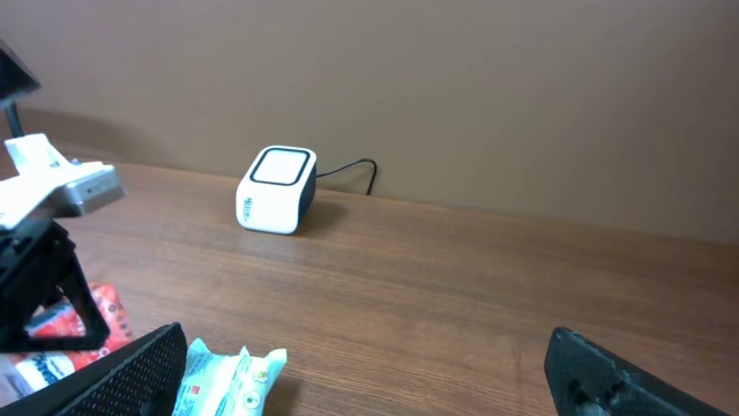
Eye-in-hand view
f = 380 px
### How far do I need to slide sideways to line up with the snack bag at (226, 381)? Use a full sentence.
The lateral offset of the snack bag at (226, 381) from the gripper fingertips is 98 millimeters left.

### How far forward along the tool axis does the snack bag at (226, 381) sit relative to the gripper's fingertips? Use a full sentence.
The along-axis distance from the fingertips to the snack bag at (226, 381) works out to 113 millimeters.

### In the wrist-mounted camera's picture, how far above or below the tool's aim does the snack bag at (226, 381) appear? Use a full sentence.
Seen from the wrist camera, the snack bag at (226, 381) sits off the gripper axis vertically, at 147 millimeters down.

